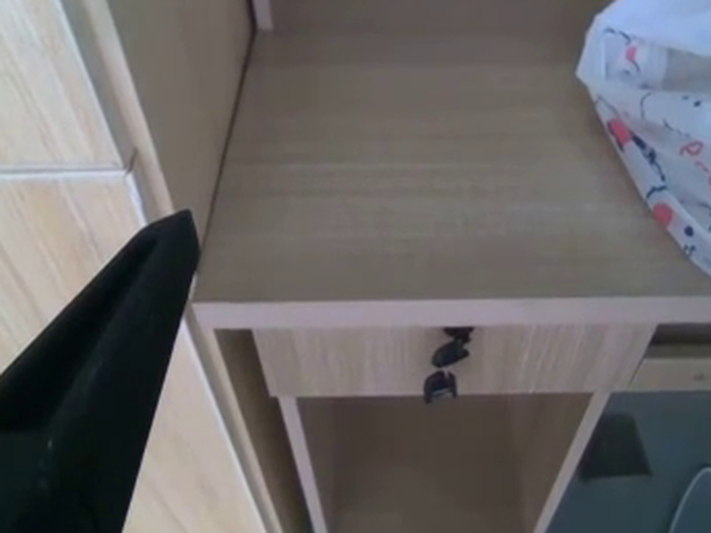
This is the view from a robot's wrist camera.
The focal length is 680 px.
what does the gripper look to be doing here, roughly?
Possibly approaching the keyed drawer

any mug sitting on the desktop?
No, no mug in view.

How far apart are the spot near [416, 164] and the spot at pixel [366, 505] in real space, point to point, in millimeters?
589

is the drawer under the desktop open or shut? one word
Shut

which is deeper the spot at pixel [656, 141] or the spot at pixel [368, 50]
spot at pixel [368, 50]

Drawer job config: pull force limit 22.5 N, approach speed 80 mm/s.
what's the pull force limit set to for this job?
The pull force limit is 22.5 N.

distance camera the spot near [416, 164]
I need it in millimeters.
521

